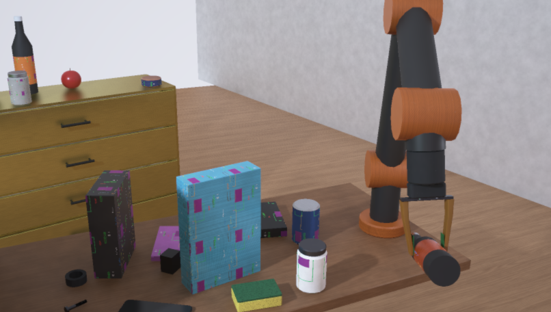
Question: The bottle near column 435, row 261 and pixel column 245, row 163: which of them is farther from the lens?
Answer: Pixel column 245, row 163

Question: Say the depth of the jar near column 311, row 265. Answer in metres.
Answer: 1.27 metres

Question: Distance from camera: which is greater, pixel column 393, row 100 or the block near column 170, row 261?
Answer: The block near column 170, row 261

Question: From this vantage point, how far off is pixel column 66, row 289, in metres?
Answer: 1.30 metres

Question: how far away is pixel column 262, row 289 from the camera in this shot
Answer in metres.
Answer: 1.26 metres

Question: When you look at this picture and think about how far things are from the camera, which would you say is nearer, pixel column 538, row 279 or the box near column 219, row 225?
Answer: The box near column 219, row 225

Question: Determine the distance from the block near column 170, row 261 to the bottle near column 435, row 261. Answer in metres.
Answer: 0.64 metres

